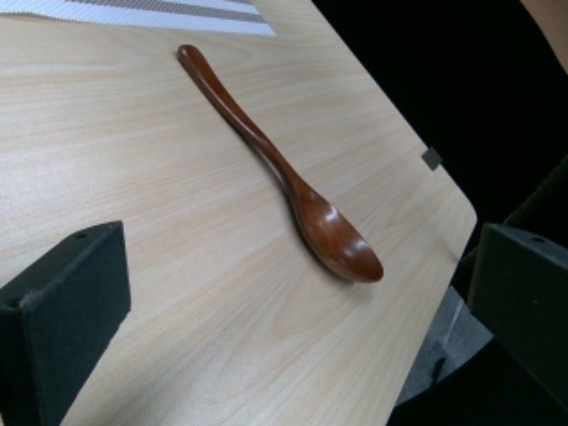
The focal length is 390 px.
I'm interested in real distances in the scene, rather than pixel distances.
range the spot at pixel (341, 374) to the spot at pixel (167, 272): 9.7 centimeters
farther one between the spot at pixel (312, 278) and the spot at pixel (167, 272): the spot at pixel (312, 278)
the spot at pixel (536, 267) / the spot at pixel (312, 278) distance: 13.9 centimeters
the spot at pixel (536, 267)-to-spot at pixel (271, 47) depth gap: 25.2 centimeters
